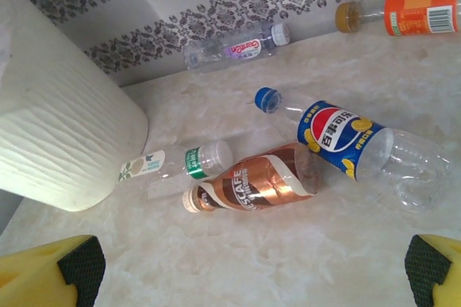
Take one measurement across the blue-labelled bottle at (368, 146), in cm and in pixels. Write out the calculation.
True size ≈ 22.2 cm
Edges: (261, 88), (439, 185)
Size in pixels = √((439 - 261)² + (185 - 88)²) = 203 px
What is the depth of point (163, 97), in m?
0.592
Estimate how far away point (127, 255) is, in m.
0.412
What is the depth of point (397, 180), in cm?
28.3
